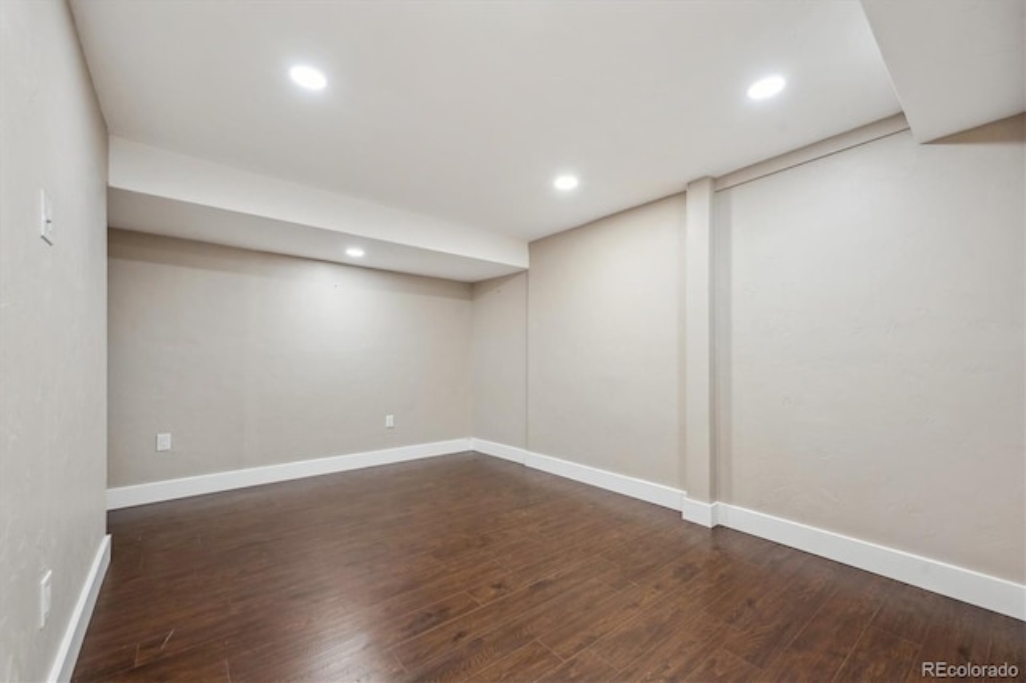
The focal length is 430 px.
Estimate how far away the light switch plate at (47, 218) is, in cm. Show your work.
Endpoints: (46, 192), (46, 243)
True size ~ 15.9 cm
Size in the image = 243 - 192 = 51 px
Distance from the camera = focal length * true size / size in the image = 430 * 15.9 / 51 = 134.1 cm
